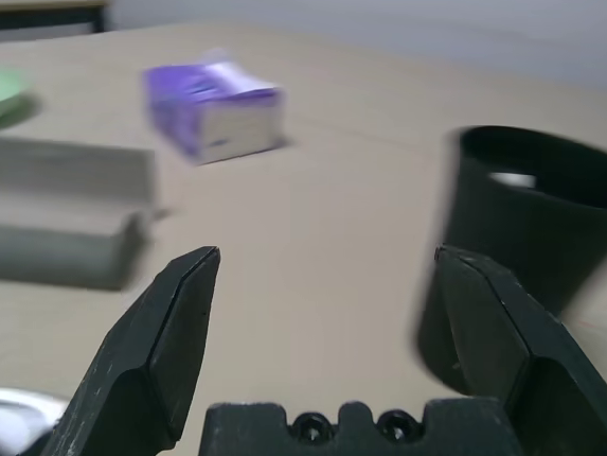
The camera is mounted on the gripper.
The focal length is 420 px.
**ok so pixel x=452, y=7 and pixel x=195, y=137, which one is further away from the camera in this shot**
pixel x=452, y=7

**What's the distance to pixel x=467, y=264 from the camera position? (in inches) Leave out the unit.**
4.3

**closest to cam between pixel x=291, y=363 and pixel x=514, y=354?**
pixel x=514, y=354

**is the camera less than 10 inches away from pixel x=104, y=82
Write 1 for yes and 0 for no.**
0

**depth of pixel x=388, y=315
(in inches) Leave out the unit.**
9.9

